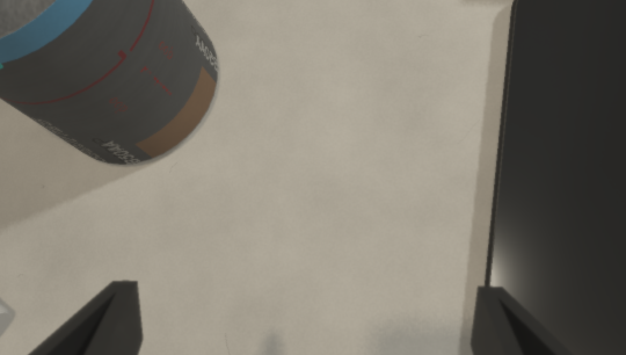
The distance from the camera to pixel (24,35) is 0.204 meters.
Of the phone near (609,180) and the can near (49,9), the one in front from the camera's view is the can.
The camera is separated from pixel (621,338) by 0.230 meters.
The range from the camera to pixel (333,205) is 0.275 meters.
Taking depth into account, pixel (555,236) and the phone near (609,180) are 0.027 meters apart.
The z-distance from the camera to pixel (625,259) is 0.237 meters.
